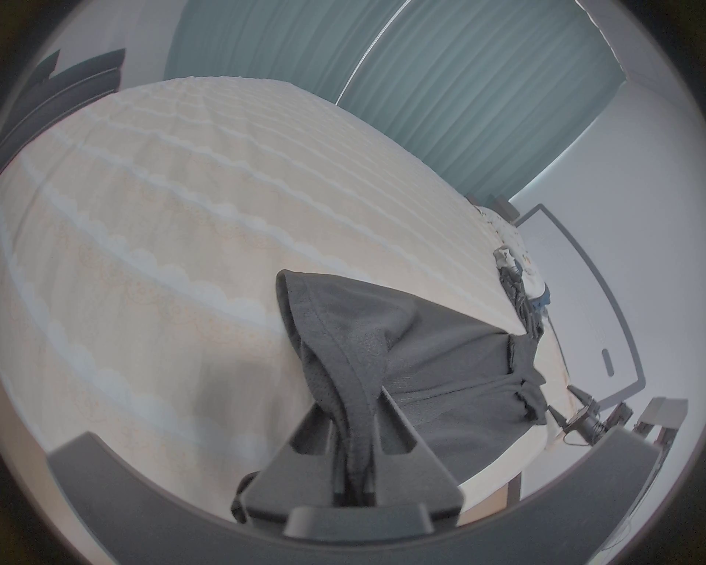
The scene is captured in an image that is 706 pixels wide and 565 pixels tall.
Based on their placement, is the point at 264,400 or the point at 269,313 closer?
the point at 264,400

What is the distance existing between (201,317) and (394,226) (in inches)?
10.76

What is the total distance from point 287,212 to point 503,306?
0.530 meters

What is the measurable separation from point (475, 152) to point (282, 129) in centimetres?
161.8

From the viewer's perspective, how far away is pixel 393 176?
0.457 meters

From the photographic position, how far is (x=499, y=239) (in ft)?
3.168

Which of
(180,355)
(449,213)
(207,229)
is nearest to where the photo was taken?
(180,355)

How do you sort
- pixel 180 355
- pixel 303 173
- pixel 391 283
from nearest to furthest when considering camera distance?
pixel 180 355
pixel 391 283
pixel 303 173

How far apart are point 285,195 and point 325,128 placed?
1.283 ft

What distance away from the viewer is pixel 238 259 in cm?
12.9

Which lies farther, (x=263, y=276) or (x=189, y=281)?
(x=263, y=276)

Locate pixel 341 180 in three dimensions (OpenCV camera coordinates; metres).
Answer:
(-0.017, -0.165, 0.285)

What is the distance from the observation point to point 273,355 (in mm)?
108

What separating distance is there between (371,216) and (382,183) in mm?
160

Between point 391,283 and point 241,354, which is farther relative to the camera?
point 391,283

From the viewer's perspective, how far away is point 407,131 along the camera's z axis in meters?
1.154

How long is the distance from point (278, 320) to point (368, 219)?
191 mm

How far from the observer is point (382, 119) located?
3.632 feet

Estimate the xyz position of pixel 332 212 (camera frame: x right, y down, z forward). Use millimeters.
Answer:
(-24, -86, 223)

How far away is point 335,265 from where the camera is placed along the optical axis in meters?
0.180

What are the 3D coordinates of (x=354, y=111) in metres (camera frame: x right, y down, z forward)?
(0.020, -1.226, 1.080)

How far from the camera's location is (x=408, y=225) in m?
0.323

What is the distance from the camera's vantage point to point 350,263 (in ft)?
0.628
